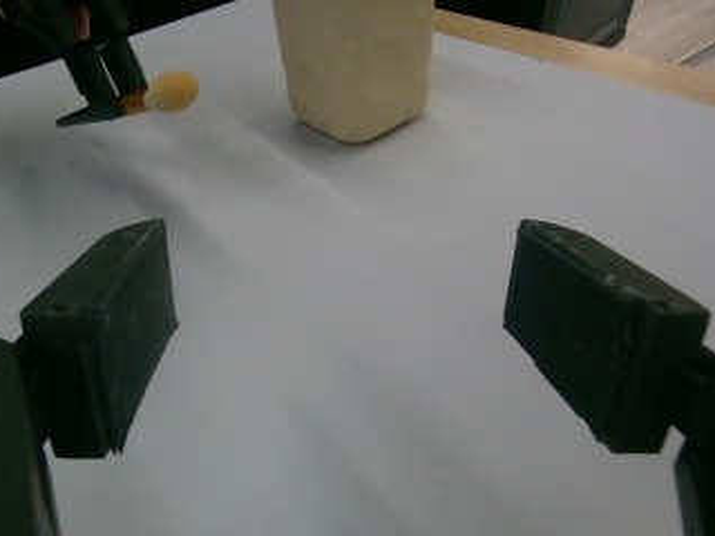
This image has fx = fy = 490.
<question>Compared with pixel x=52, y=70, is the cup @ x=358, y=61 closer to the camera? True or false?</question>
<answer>true</answer>
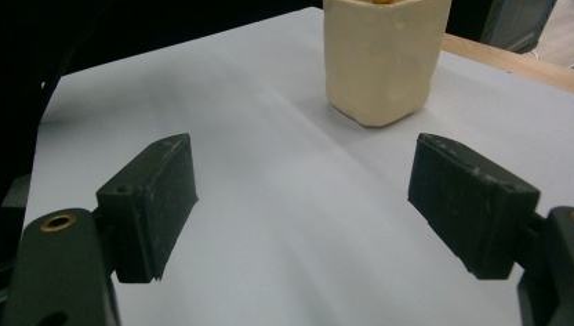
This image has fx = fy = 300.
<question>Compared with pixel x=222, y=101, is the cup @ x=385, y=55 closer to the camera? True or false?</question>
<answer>true</answer>
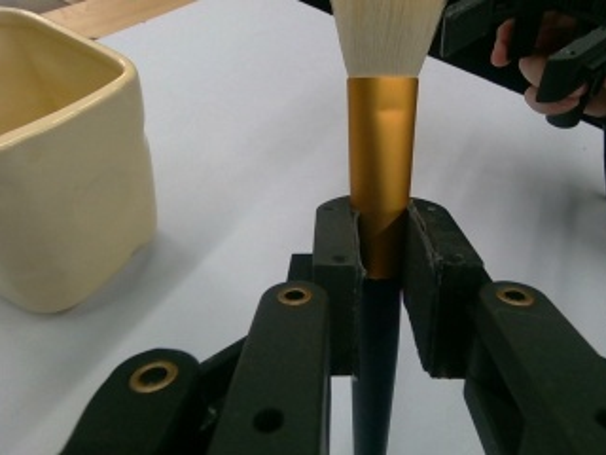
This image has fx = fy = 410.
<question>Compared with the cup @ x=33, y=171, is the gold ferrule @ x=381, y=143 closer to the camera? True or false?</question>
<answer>true</answer>
